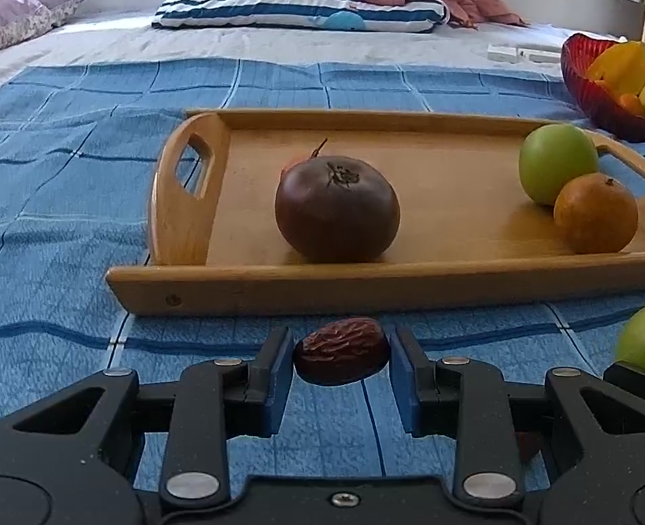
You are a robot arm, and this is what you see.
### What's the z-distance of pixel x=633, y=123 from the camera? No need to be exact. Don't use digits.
Four hundred ninety-one millimetres.

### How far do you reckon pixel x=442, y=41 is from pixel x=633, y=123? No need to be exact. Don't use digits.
Five hundred ninety-seven millimetres.

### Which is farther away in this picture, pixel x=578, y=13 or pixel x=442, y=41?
Pixel x=578, y=13.

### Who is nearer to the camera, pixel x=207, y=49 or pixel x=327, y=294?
Pixel x=327, y=294.

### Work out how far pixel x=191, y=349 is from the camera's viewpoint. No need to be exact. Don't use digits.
Two hundred fifteen millimetres.

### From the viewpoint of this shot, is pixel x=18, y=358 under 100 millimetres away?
No.

